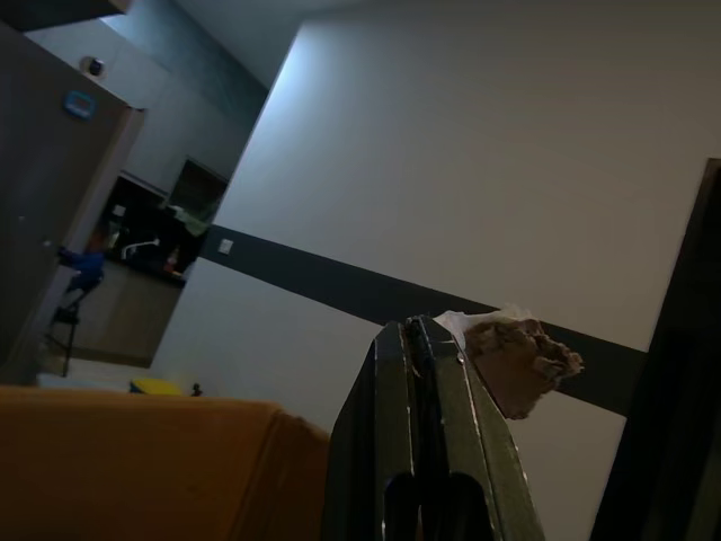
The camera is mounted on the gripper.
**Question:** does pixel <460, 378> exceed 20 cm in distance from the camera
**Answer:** No.

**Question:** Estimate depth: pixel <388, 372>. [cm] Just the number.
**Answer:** 8.1

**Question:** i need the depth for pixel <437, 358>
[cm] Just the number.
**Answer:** 8.2

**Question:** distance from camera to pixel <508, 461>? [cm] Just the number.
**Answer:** 6.6

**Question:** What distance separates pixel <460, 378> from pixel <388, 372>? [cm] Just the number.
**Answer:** 1.3

